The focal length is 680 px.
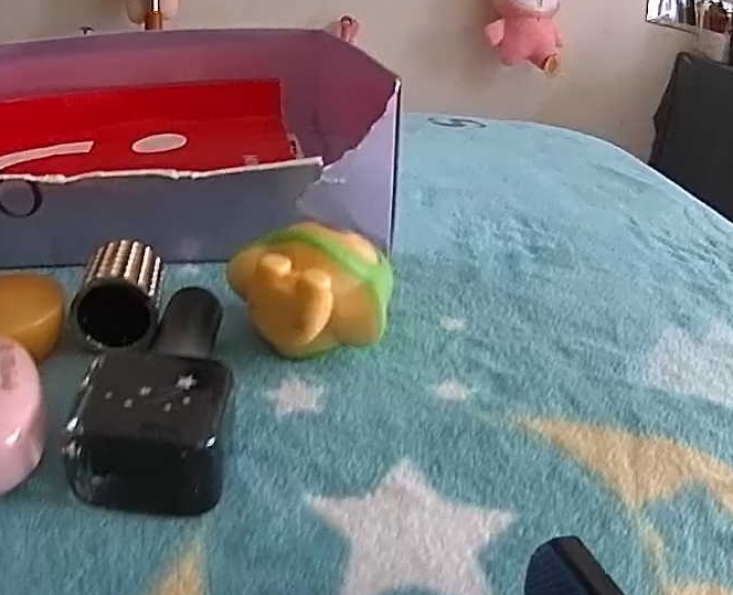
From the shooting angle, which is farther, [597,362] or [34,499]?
[597,362]

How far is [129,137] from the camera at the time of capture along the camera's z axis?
0.389 m

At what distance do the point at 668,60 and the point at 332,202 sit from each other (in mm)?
1472

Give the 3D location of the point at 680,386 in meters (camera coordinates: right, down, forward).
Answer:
(0.097, 0.025, 0.190)

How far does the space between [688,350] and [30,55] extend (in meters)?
0.400

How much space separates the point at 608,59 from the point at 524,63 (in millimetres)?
207

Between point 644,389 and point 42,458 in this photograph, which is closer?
point 42,458

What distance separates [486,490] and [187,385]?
7.0cm

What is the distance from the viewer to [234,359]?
0.186m

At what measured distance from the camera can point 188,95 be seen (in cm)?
40.6

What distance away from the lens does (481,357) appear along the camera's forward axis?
0.198m

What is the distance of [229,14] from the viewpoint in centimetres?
124.5

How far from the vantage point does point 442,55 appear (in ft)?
4.396

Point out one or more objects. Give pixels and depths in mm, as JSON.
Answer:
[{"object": "yellow-green toy", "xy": [314, 289], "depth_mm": 169}, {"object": "black square bottle", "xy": [150, 427], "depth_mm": 125}]

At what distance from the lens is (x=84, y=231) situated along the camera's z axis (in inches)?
8.76

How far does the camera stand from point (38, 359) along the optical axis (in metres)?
0.171

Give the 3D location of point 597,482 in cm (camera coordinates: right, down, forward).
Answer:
(5.6, 4.2, 14.9)

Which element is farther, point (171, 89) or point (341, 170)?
point (171, 89)
